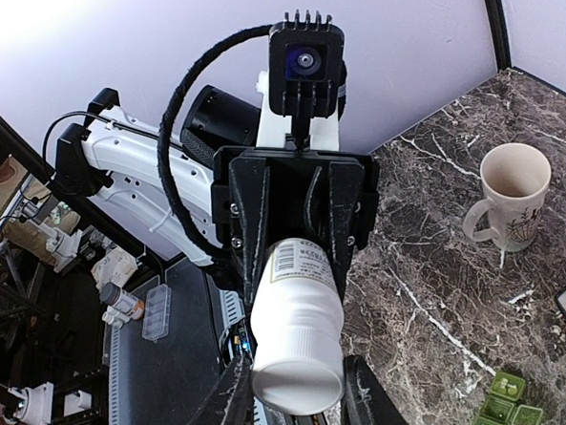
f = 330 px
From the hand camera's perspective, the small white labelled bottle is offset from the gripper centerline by 15mm up.
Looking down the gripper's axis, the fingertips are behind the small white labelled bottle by 11mm.
